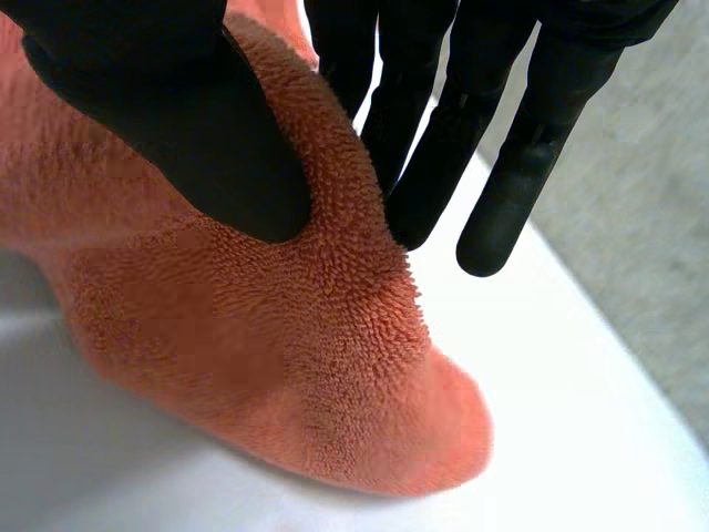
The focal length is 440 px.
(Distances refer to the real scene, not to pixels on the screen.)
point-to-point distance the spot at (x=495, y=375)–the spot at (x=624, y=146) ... 39.0 cm
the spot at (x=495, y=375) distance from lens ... 31.0 cm
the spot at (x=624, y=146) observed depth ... 53.0 cm
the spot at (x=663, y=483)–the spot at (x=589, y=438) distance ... 12.1 cm
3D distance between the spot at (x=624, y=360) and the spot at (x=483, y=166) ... 30.8 cm
